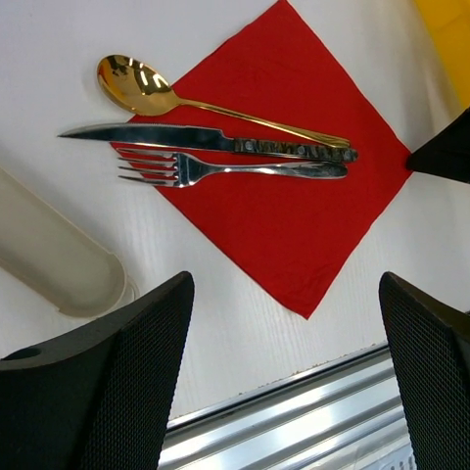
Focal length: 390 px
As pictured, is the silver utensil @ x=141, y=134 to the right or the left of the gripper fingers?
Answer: Left
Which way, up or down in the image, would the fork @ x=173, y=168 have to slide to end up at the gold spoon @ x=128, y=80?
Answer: Up
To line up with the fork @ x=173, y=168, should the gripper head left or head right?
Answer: Left
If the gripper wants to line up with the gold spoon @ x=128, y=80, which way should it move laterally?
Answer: Left
